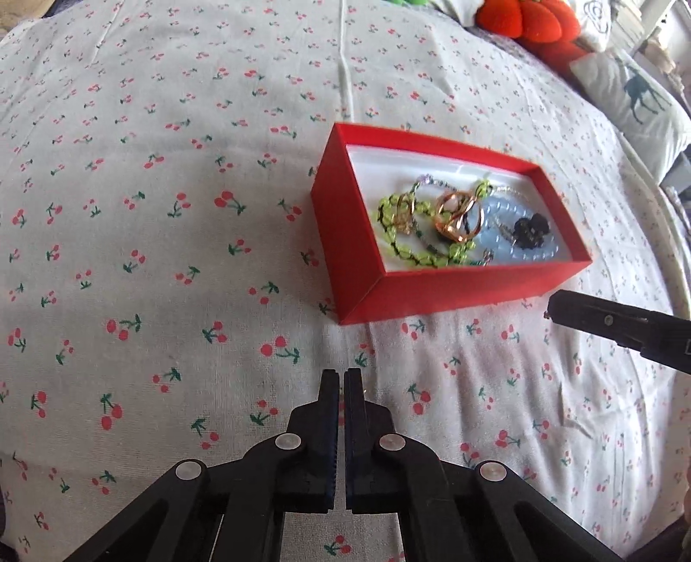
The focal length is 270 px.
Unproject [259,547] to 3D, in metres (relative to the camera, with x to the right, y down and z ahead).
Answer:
(-0.016, 0.048, 0.043)

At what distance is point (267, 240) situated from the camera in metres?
0.17

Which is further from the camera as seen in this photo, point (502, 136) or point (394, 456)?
point (502, 136)

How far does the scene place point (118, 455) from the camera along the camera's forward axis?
105 mm

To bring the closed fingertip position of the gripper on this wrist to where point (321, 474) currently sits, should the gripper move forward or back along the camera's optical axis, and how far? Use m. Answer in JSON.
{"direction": "back", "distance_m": 0.062}

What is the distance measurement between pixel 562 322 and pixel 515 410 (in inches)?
2.71

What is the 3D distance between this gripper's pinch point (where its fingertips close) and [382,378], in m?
0.04

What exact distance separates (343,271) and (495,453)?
0.14m

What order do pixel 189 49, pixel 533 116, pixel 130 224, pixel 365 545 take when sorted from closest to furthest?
pixel 365 545, pixel 130 224, pixel 189 49, pixel 533 116

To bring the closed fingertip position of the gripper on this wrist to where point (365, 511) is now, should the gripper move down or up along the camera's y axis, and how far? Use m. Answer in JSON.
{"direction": "down", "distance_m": 0.020}

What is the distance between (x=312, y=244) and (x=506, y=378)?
5.94 inches

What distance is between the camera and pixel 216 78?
21.6cm

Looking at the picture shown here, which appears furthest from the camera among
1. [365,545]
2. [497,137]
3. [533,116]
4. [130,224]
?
[533,116]

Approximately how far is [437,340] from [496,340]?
0.05 metres

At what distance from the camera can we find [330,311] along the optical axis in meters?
0.17

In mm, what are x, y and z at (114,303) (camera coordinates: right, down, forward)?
(-118, 7, 131)

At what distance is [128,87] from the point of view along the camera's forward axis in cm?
19.1

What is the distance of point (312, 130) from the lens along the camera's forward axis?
0.707 feet

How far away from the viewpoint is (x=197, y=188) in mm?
168

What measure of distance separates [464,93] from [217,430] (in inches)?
16.65

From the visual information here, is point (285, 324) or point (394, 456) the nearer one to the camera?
point (394, 456)

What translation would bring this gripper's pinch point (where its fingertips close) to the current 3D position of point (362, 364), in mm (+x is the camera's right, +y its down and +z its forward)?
(9, 3, 31)

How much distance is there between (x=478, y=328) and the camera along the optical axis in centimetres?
19.6

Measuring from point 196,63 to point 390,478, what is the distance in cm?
33.6

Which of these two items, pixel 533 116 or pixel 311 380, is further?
pixel 533 116

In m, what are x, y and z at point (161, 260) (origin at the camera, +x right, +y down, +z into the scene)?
(-0.097, -0.016, 0.147)

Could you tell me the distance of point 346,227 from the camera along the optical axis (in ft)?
0.49
